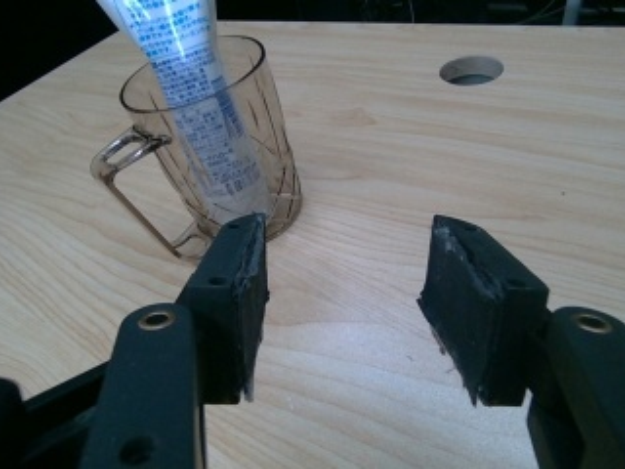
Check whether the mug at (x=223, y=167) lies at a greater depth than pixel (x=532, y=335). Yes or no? yes
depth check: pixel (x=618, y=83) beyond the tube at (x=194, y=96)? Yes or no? yes
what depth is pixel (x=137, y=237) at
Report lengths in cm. 29.3 cm from the camera.
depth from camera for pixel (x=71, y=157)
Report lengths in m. Somewhere near 0.397 m.
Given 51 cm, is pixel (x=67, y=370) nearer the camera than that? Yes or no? yes
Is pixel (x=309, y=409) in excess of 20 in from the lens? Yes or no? no
